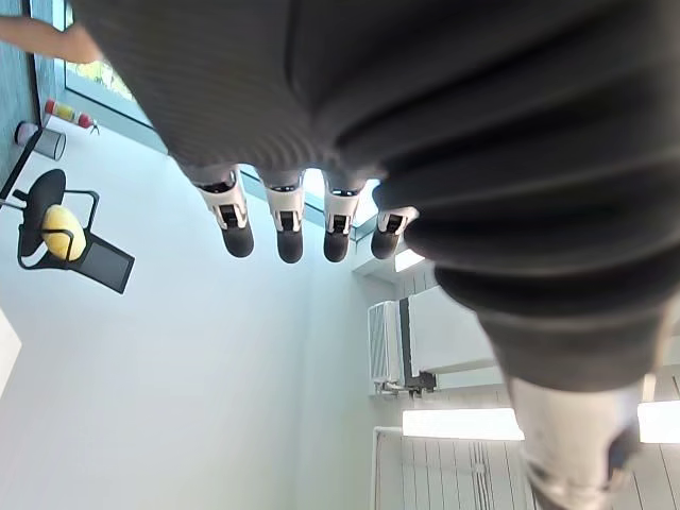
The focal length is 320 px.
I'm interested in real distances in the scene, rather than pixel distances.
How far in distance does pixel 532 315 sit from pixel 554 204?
0.026 m

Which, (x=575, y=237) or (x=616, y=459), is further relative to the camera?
(x=616, y=459)

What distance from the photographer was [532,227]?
0.206 ft

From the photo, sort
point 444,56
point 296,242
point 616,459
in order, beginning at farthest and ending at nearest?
point 296,242 → point 616,459 → point 444,56

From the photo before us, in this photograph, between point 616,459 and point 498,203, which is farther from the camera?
point 616,459

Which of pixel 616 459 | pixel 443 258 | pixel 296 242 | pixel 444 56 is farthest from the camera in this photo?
pixel 296 242

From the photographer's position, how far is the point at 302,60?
0.206 feet

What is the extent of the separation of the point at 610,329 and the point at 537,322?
0.013 meters

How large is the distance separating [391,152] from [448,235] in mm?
22

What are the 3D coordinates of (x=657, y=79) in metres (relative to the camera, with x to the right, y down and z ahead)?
(0.047, -0.028, 0.049)

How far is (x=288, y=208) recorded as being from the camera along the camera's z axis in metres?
0.142

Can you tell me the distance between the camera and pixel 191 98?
72mm

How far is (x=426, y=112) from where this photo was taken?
0.062m

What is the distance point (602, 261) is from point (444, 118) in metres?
0.040

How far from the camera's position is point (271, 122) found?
0.077 m

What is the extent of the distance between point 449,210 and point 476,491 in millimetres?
2235

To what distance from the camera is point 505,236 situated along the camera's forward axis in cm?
6.5

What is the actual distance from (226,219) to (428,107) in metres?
0.099

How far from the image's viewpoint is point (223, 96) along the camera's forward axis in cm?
7.3

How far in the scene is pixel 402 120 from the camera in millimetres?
64

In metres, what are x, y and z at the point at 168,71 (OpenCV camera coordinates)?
(-0.037, -0.039, 0.066)

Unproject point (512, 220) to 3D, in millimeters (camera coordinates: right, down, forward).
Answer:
(32, -8, 64)

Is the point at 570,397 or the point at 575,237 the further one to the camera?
the point at 570,397
